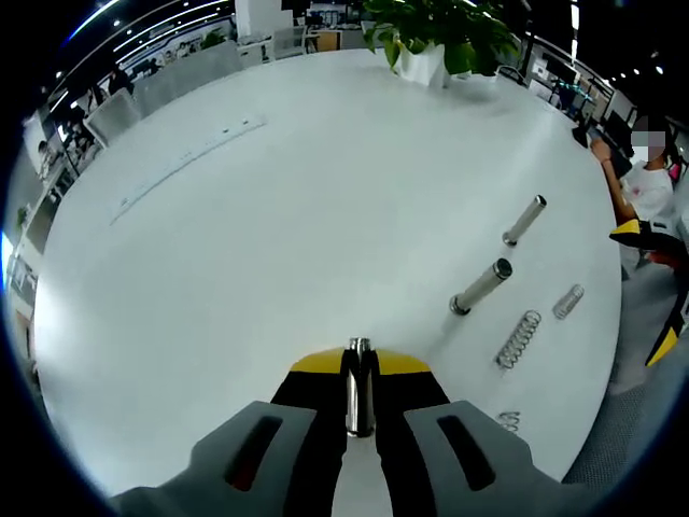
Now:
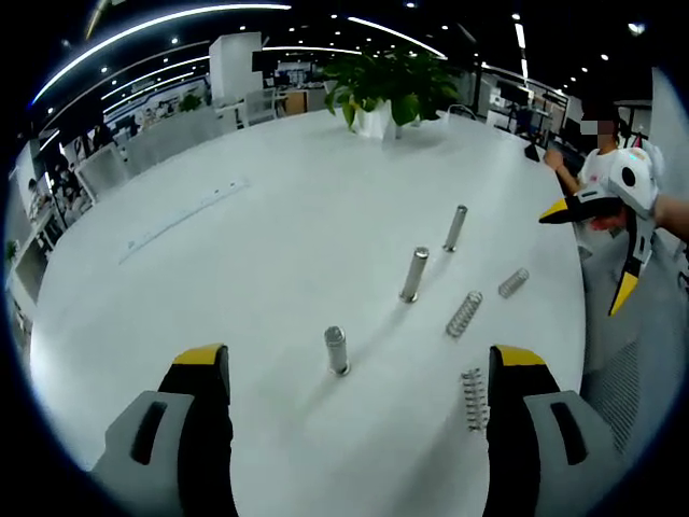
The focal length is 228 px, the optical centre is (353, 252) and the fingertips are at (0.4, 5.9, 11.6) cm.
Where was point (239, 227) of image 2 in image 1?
[250, 175]
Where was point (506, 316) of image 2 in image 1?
[559, 344]
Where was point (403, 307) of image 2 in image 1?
[454, 320]
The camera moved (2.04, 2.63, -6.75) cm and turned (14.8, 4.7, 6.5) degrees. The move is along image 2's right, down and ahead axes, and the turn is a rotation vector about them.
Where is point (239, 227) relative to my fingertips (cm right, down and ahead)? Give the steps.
In image 1: (250, 175)
Lens distortion: too large to triangulate
Estimated depth ≈ 28.7 cm
Right of the camera ≈ -15.7 cm
Down from the camera ≈ -3.4 cm
From the fingertips = (right, down, depth) − fingertips = (-15.7, -3.4, 28.7) − (0.4, 5.9, 11.6) = (-16.1, -9.3, 17.1) cm
Is that point where the fingertips would close? no
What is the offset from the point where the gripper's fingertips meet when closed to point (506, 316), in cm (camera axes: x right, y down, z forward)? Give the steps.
In image 1: (559, 344)
Lens distortion: too large to triangulate
Estimated depth ≈ 18.9 cm
Right of the camera ≈ 15.7 cm
Down from the camera ≈ 6.5 cm
From the fingertips = (right, down, depth) − fingertips = (15.7, 6.5, 18.9) − (0.4, 5.9, 11.6) = (15.3, 0.6, 7.3) cm
Is that point where the fingertips would close? no
